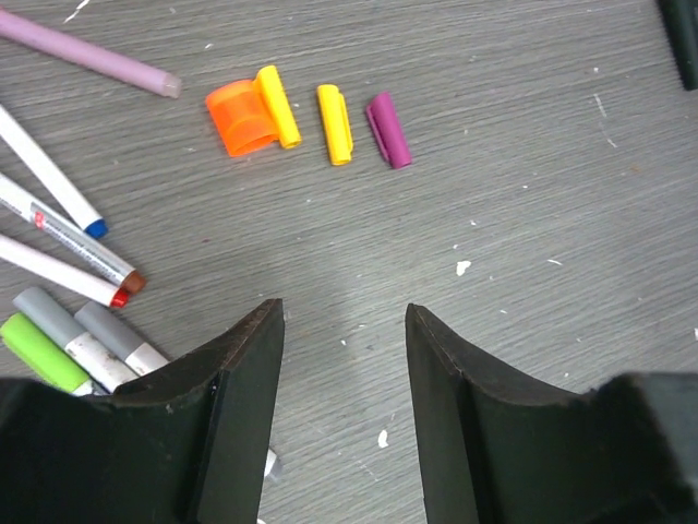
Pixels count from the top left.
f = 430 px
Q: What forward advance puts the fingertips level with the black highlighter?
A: 23.7 cm in the pointing direction.
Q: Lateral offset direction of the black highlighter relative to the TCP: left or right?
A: That's right.
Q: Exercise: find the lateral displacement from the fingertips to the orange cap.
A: Close to 5.0 cm left.
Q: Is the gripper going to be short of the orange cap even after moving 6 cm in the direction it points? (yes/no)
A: Yes
